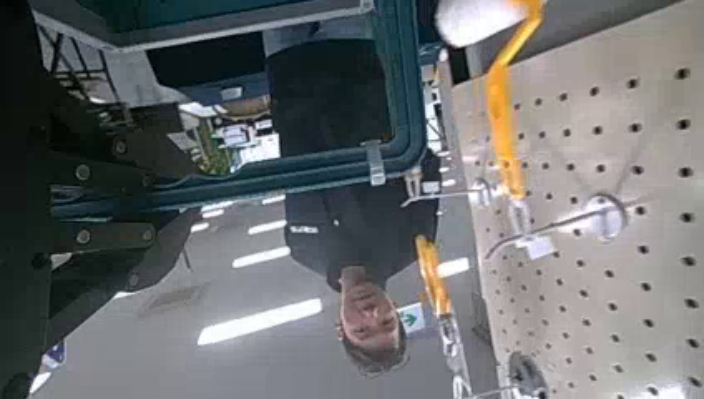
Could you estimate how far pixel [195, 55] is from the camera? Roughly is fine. approximately 135 centimetres
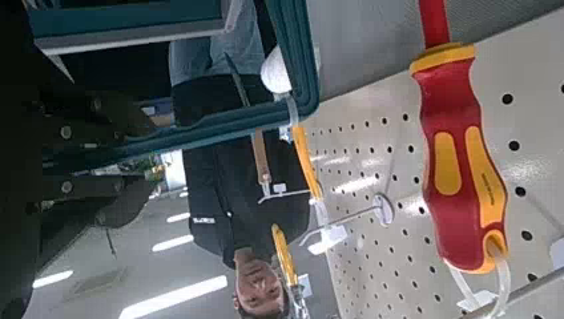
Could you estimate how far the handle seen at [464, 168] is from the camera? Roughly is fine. approximately 12 centimetres
